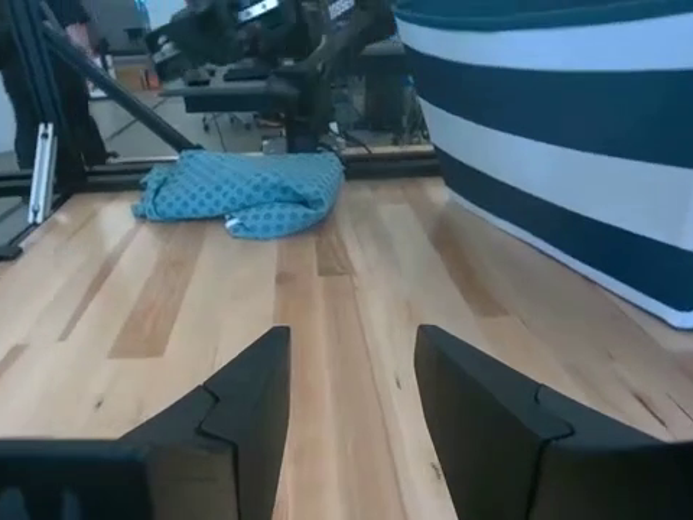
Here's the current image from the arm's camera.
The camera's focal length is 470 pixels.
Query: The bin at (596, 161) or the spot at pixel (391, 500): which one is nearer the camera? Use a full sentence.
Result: When the bin at (596, 161) and the spot at pixel (391, 500) are compared by distance to the camera, the closer is the spot at pixel (391, 500).
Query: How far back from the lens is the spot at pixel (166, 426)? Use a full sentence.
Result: The picture puts the spot at pixel (166, 426) at a depth of 59 mm.
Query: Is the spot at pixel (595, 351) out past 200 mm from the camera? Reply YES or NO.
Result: YES.
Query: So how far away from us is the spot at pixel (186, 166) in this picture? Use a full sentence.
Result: The depth of the spot at pixel (186, 166) is 635 mm.
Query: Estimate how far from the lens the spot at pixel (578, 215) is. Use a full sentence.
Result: The camera sees the spot at pixel (578, 215) at a depth of 410 mm.
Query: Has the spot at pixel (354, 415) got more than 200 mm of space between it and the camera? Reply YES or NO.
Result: YES.
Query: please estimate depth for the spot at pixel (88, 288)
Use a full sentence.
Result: The estimated depth of the spot at pixel (88, 288) from the camera is 455 mm.
